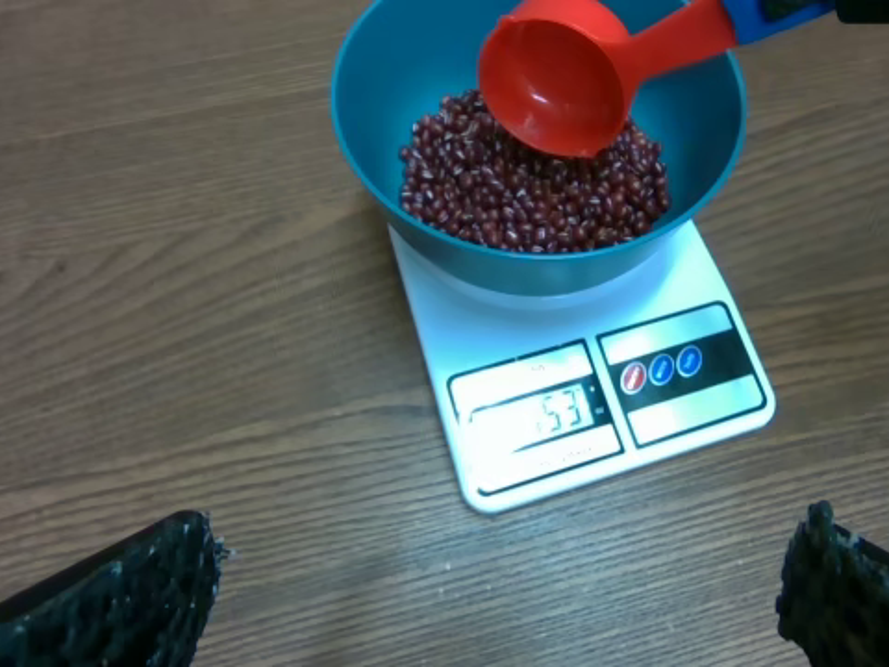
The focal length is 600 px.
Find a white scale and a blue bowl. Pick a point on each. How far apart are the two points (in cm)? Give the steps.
White scale: pixel (602, 378), depth ≈ 28.0 cm
Blue bowl: pixel (417, 37), depth ≈ 28.2 cm
Difference in the image plane ≈ 18.2 cm
Depth difference = 28.2 - 28.0 = 0.2 cm
Total distance = sqrt(difference in the image plane^2 + depth difference^2) = sqrt(18.2^2 + 0.2^2) = 18.2 cm
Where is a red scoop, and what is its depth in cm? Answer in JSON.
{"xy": [569, 65], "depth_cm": 24.2}
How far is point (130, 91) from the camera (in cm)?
37.2
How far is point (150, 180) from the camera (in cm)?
34.3
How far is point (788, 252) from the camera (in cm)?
33.6
